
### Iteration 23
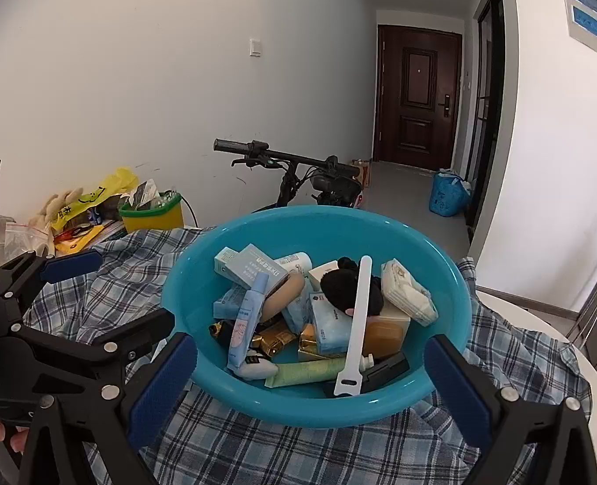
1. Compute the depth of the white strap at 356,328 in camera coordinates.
23.2 centimeters

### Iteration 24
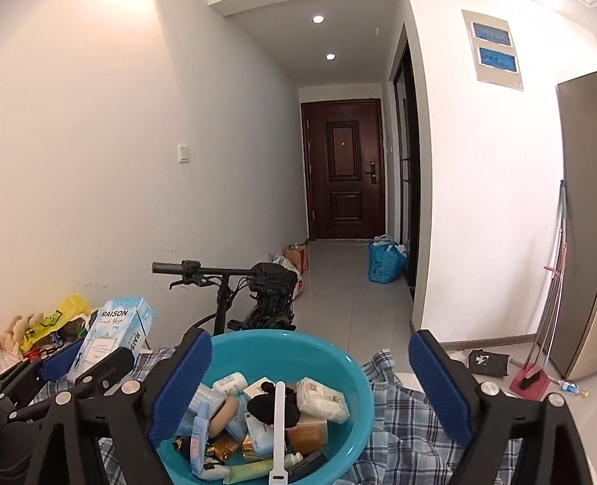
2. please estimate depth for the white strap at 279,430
26.9 centimeters
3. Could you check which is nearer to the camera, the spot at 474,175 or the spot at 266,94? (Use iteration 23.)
The spot at 266,94
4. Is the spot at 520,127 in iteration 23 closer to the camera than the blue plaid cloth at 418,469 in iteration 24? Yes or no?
No
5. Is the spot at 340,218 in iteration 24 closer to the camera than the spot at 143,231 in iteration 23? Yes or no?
No
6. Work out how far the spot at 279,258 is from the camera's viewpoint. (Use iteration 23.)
43.9 centimeters
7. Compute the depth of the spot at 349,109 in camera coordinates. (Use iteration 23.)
255.6 centimeters
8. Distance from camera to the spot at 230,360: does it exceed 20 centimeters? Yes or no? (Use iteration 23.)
Yes
